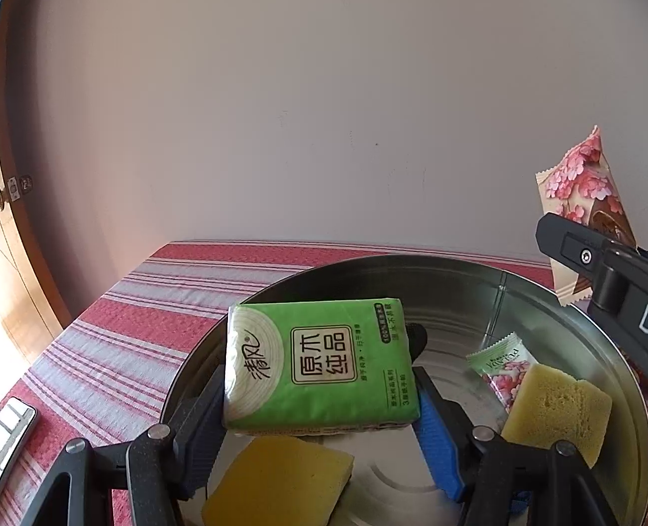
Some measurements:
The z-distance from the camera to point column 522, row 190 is 0.342 metres.
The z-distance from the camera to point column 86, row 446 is 0.055 metres.
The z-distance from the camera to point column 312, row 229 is 0.450 metres.
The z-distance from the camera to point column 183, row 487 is 0.055 metres.
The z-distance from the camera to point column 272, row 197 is 0.438 metres.
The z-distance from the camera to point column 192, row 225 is 0.496 metres.
